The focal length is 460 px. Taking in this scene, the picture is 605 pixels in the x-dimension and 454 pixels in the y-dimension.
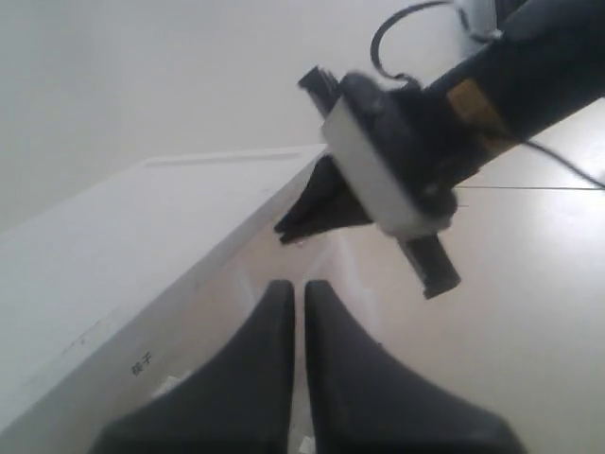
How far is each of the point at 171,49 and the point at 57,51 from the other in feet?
0.502

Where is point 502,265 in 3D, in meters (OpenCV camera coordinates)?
(0.266, 0.078, 0.618)

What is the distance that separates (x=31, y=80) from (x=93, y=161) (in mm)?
114

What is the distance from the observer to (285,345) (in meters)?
0.093

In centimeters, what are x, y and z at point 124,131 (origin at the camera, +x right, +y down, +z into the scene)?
(-23.6, -9.9, 62.5)

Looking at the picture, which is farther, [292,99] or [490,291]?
[292,99]

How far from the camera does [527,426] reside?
40.0 centimetres

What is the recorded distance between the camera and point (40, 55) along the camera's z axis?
0.546 m

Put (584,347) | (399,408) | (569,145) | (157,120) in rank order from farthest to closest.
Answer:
(569,145) > (157,120) > (584,347) > (399,408)

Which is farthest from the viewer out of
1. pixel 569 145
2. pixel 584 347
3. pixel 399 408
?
pixel 569 145

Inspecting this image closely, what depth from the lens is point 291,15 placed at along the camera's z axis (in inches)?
31.94

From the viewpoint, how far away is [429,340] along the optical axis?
0.517 m

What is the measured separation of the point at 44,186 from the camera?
564mm

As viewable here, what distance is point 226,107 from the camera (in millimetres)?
733

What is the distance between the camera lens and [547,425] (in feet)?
1.301

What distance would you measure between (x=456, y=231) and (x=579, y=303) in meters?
0.225

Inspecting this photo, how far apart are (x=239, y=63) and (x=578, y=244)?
0.555 meters

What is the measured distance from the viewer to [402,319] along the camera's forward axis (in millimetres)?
560

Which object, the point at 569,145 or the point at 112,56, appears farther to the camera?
the point at 569,145

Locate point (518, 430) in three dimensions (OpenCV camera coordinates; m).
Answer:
(0.184, 0.190, 0.397)

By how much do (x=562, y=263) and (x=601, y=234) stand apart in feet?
0.300

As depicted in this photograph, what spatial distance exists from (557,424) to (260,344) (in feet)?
1.366

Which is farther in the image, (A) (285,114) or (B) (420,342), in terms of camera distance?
(A) (285,114)
